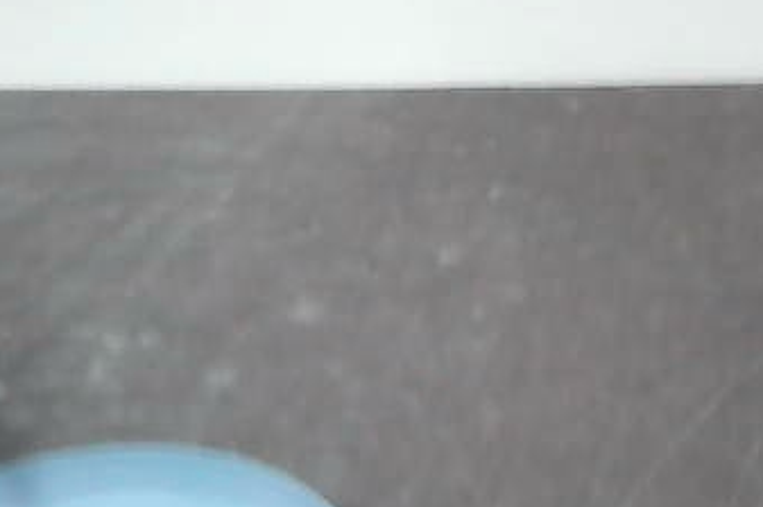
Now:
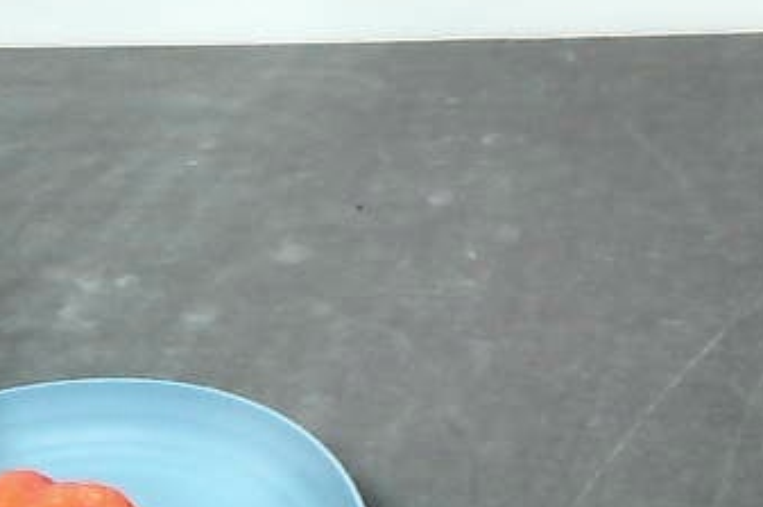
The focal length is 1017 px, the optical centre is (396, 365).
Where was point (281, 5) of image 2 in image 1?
[294, 52]
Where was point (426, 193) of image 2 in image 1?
[436, 250]
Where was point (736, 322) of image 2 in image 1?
[732, 387]
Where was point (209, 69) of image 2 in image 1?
[224, 115]
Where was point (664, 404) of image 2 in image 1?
[663, 470]
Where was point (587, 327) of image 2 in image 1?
[590, 390]
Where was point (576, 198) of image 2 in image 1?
[579, 256]
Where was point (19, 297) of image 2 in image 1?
[48, 355]
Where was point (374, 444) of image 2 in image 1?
out of view
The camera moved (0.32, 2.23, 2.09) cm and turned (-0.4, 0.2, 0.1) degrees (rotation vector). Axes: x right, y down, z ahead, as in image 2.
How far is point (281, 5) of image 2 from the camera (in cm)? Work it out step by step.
Match in image 1: (294, 52)
Lens distortion: small
Corrected for the turn = (294, 52) rotated by (0.4, -0.2, -0.1) degrees = (290, 44)
Disparity in y = 44 - 5 = 39 px
Pixels from centre = 44 - 365 = -321 px
Depth = (focal length * move down - pixels from centre * move ahead) / disparity = (1017 * 2.23 - (-321) * 2.09) / 39 = (2267.91 - (-670.89)) / 39 = 2938.8 / 39 = 75.4 cm
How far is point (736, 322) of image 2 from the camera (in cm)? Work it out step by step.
Match in image 1: (732, 387)
Lens distortion: small
Corrected for the turn = (732, 387) rotated by (0.4, -0.2, -0.1) degrees = (728, 379)
Disparity in y = 379 - 322 = 57 px
Pixels from centre = 379 - 365 = 14 px
Depth = (focal length * move down - pixels from centre * move ahead) / disparity = (1017 * 2.23 - 14 * 2.09) / 57 = (2267.91 - 29.26) / 57 = 2238.65 / 57 = 39.3 cm
